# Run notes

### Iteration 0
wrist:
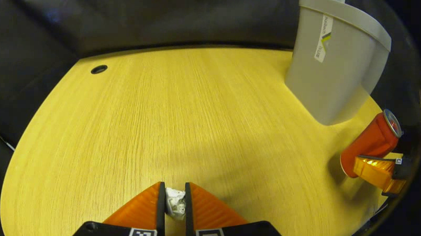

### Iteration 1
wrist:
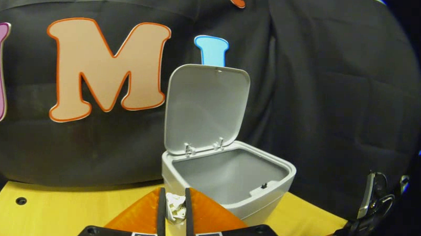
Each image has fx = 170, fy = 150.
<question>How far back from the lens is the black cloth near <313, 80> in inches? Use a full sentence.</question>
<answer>The photo places the black cloth near <313, 80> at a depth of 23.1 inches.</answer>
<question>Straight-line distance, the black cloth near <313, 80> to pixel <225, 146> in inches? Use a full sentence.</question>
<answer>In the real scene, the black cloth near <313, 80> and pixel <225, 146> are separated by 20.4 inches, point to point.</answer>
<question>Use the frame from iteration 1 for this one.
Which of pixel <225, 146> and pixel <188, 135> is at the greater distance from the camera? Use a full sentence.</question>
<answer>Given pixel <225, 146> and pixel <188, 135>, the farther one from the lens is pixel <225, 146>.</answer>
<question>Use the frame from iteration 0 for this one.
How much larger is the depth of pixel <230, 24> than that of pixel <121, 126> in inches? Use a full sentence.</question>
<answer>Subtracting the depth of pixel <121, 126> from that of pixel <230, 24> gives 7.5 inches.</answer>
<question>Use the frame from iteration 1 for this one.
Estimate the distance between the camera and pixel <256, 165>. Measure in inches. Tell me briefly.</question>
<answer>The z-distance from the camera to pixel <256, 165> is 13.2 inches.</answer>
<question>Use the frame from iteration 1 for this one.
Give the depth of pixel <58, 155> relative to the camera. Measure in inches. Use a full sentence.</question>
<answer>Judging by eye, pixel <58, 155> is 11.9 inches from the camera.</answer>
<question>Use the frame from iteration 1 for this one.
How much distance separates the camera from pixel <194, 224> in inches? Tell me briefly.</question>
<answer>The camera's distance to pixel <194, 224> comes out to 3.2 inches.</answer>
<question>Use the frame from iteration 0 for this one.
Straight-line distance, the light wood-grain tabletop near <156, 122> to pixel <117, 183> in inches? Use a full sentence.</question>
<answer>Measured in 3D, the distance from the light wood-grain tabletop near <156, 122> to pixel <117, 183> is 4.8 inches.</answer>
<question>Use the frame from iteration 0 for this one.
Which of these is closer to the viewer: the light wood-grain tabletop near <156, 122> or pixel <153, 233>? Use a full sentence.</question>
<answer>Weighing the light wood-grain tabletop near <156, 122> against pixel <153, 233> for camera distance, the nearer is pixel <153, 233>.</answer>
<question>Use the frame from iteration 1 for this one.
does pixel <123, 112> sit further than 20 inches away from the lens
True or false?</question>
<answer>false</answer>
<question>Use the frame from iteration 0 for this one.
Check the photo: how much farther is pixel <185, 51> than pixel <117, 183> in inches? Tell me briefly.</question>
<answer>The range offset of pixel <185, 51> beyond pixel <117, 183> is 11.2 inches.</answer>
